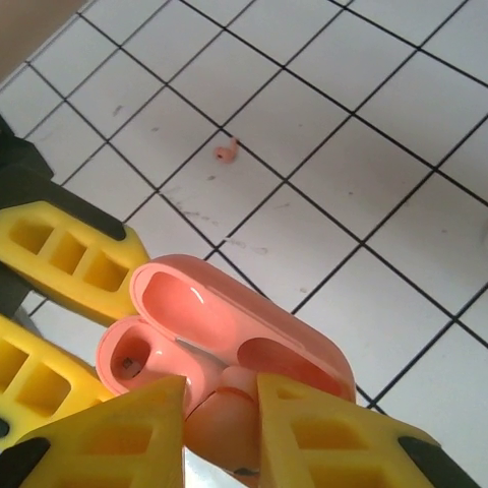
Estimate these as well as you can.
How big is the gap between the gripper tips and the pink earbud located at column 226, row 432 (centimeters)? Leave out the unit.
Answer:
0.8
